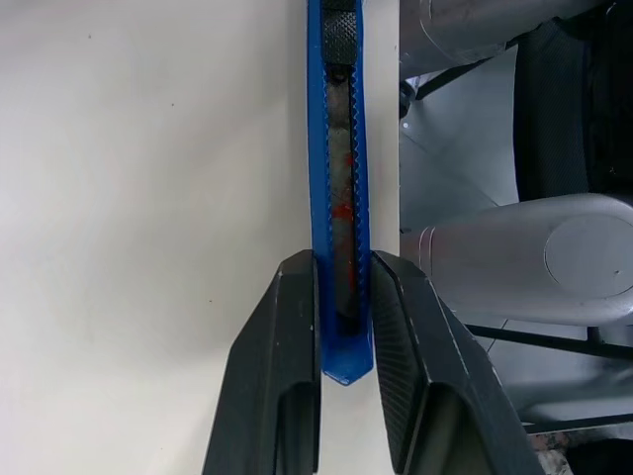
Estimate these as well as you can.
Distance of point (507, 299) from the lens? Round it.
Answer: 31 cm
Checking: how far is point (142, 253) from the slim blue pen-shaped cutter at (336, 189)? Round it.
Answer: 6 cm
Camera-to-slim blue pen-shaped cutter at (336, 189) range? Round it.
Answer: 10 cm
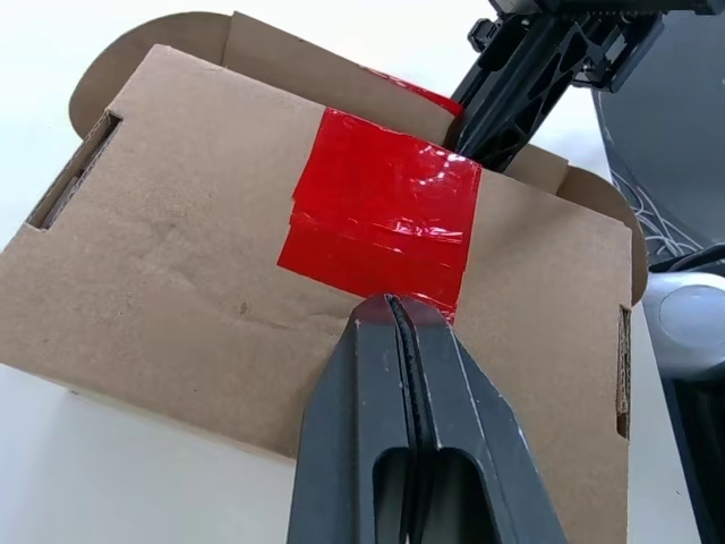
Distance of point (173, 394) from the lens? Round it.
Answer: 9 cm
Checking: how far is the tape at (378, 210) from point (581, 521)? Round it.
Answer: 8 cm
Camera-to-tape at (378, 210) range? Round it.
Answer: 12 cm
